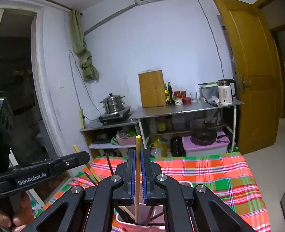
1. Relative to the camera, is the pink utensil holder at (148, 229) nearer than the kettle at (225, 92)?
Yep.
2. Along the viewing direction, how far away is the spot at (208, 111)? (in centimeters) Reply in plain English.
The camera is 138.8 centimeters from the spot at (208, 111).
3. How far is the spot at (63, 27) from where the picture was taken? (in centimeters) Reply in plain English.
112.0 centimeters, roughly.
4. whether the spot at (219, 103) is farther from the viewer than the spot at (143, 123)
Nope.
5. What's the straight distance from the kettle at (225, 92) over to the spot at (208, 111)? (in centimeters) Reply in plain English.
Roughly 41.6 centimeters in a straight line.
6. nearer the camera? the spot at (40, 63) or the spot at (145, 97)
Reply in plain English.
It looks like the spot at (40, 63) is nearer.
